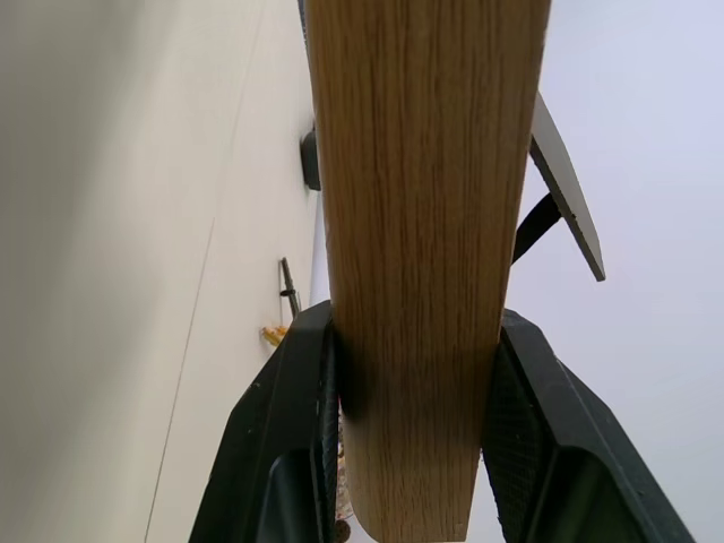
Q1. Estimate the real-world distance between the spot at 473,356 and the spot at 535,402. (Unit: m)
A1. Around 0.014 meters

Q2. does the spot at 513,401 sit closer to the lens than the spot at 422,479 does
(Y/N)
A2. Y

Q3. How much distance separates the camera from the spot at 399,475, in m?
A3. Around 0.093 meters

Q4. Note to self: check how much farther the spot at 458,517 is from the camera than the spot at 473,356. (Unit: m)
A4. Around 0.025 meters

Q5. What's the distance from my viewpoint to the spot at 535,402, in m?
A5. Around 0.063 meters

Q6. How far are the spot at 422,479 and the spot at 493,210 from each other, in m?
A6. Around 0.060 meters

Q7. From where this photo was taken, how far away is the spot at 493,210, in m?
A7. Around 0.065 meters

